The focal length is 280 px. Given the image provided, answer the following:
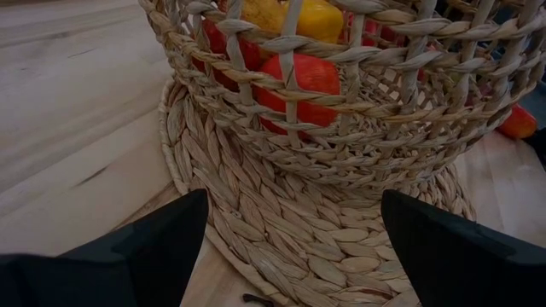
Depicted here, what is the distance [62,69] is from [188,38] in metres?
0.14

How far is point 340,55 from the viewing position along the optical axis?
0.401 feet

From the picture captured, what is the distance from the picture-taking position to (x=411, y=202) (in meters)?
0.09

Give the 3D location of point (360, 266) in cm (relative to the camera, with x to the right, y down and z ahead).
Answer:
(6.3, 8.1, 20.1)

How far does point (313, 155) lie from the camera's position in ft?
0.60

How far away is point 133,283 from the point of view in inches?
2.37

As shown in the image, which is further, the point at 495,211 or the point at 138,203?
the point at 495,211

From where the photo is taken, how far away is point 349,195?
0.24m

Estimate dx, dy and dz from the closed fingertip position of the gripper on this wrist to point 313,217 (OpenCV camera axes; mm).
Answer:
(20, 30, 107)

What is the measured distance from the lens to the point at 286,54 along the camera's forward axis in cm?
13.2

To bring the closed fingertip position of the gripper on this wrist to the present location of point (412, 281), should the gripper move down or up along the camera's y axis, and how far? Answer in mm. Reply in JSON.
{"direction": "down", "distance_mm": 22}

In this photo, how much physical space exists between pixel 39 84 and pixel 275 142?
0.19 metres

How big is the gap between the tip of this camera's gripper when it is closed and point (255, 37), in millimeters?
80

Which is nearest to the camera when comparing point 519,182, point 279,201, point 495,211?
point 279,201

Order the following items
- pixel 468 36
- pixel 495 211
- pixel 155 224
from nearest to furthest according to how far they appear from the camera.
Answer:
1. pixel 155 224
2. pixel 468 36
3. pixel 495 211

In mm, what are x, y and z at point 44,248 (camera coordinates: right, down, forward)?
(-123, 50, 146)

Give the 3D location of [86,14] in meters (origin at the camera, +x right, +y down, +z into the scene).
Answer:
(-0.195, -0.147, 0.282)

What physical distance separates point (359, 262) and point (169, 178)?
0.15 metres

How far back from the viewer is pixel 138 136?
0.701 ft

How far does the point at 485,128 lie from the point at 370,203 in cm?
10.6

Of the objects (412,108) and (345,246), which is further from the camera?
(345,246)

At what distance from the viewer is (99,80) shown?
234 mm

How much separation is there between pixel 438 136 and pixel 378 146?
0.04m

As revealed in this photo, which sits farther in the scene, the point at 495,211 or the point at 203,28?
the point at 495,211

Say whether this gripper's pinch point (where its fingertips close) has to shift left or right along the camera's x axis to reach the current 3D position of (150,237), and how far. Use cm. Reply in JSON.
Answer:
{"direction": "left", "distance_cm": 4.0}

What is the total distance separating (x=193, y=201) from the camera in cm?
9.1

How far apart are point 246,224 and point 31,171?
137mm
